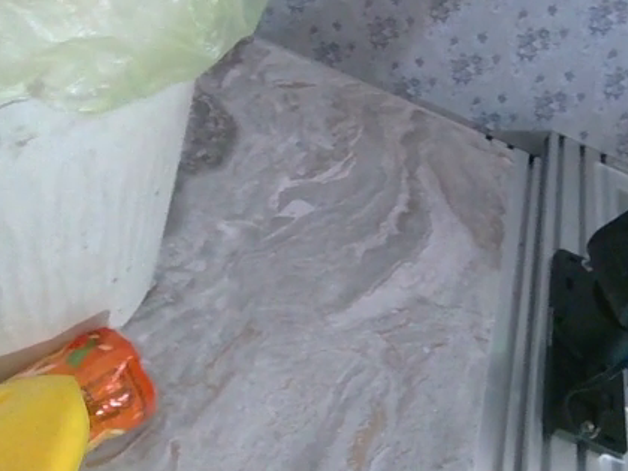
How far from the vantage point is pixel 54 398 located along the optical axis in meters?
0.092

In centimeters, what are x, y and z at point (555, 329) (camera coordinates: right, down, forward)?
(21.7, 8.5, 51.6)

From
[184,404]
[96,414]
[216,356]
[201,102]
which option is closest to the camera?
[96,414]

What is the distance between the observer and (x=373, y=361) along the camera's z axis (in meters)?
0.464

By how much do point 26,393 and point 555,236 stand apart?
1.960 ft

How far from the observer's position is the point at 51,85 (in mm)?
208

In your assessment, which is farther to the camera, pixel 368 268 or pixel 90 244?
pixel 368 268

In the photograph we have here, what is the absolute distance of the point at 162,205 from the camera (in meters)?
0.370

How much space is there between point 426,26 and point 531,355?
41.2cm

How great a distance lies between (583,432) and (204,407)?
28.9 centimetres

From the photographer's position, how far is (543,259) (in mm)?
582

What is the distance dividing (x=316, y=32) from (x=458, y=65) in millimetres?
190

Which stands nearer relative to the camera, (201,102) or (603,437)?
(603,437)

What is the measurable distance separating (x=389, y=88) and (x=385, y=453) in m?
0.500

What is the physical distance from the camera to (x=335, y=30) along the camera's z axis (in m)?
0.743

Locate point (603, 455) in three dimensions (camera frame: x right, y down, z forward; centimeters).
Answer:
(22.8, 17.4, 45.6)

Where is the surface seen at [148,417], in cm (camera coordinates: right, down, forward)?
(-10.6, 11.7, 40.0)

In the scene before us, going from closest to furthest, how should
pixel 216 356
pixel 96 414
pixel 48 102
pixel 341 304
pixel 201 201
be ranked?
pixel 48 102 < pixel 96 414 < pixel 216 356 < pixel 341 304 < pixel 201 201

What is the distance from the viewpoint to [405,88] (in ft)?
2.511

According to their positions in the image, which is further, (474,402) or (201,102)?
(201,102)

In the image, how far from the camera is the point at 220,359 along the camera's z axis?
0.436 metres

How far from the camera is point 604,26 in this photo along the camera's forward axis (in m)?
0.620

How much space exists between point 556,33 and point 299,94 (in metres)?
0.309
